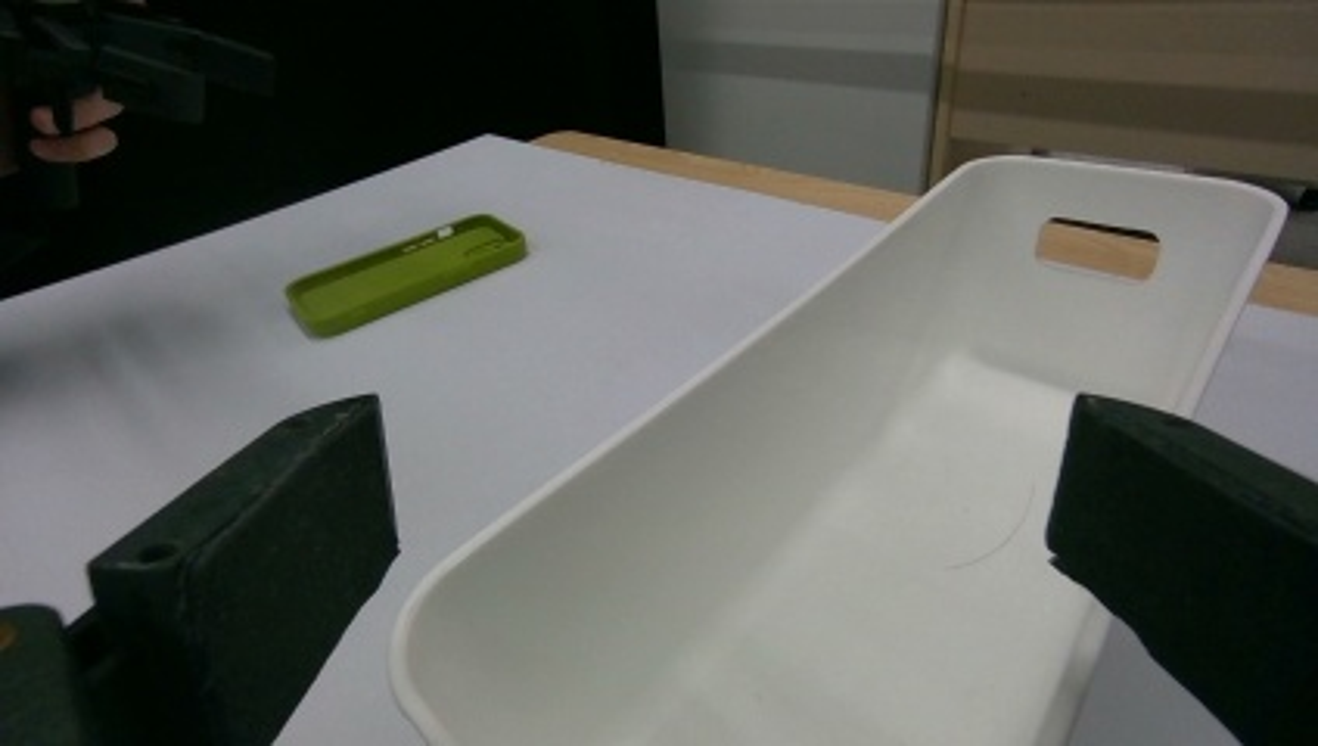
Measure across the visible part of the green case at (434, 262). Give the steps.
Actual span ≈ 15.3 cm
Endpoints: (297, 314), (518, 231)
Span in pixels = √((518 − 297)² + (314 − 231)²) = 236 px
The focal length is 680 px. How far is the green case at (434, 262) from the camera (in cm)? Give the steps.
Distance from the camera = focal length × actual span / span in pixels = 680 × 15.3 / 236 = 44.1 cm
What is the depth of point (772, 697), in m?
0.192
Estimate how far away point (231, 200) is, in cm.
109.2
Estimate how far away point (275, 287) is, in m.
0.472
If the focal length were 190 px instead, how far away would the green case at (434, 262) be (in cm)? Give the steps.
Distance from the camera = focal length × actual span / span in pixels = 190 × 15.3 / 236 = 12.3 cm
